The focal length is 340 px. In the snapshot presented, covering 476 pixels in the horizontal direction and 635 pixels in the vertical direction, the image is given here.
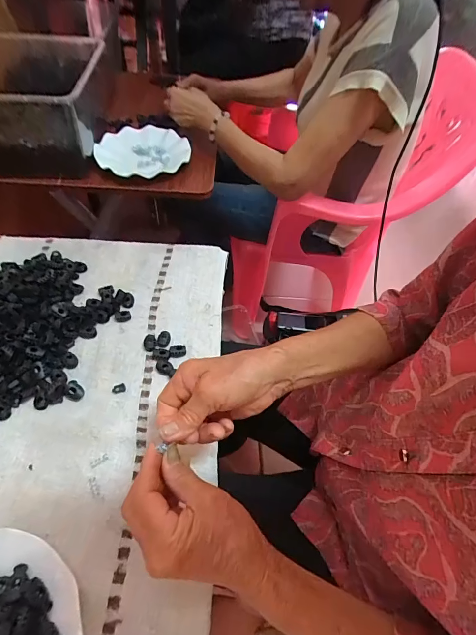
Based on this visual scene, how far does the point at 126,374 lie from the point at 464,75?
3.114 ft

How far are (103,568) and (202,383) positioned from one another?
7.72 inches

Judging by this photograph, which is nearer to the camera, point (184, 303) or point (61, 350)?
point (61, 350)

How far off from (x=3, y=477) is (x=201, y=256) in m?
0.392

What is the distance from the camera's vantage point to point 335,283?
101.1 centimetres

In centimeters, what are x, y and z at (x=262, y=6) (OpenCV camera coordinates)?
(6.7, -84.4, 93.9)

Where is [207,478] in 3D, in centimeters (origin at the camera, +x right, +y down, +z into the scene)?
(-3.3, 17.3, 36.5)

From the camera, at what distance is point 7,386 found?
0.400 m

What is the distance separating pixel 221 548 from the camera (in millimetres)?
251

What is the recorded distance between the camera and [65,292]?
1.608ft

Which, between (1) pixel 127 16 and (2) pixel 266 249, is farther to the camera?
(1) pixel 127 16

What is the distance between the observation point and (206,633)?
29.0 cm

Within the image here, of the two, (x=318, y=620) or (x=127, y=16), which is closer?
(x=318, y=620)

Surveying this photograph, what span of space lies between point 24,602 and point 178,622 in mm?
126

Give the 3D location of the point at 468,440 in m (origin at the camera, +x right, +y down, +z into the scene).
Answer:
(0.160, 0.085, 0.238)

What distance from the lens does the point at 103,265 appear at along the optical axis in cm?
55.4

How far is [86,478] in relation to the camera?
14.04 inches

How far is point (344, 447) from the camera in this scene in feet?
1.205

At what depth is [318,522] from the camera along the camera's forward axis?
39.1cm

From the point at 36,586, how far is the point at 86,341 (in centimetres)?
26.3

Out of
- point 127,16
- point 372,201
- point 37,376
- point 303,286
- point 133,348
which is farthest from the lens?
point 127,16

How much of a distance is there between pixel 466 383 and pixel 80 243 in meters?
0.570

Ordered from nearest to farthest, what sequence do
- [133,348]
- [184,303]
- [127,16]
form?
1. [133,348]
2. [184,303]
3. [127,16]
